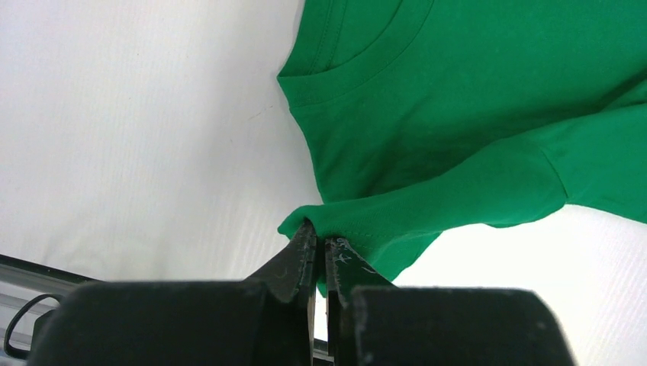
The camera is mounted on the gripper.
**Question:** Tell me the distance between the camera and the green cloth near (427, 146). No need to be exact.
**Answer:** ~9 inches

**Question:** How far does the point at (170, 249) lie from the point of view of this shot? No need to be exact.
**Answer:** ~10 inches

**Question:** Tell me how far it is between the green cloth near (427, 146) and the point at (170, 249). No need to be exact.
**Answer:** ~8 inches

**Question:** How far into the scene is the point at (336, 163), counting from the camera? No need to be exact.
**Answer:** ~9 inches

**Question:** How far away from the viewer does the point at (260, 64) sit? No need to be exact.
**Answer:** ~9 inches

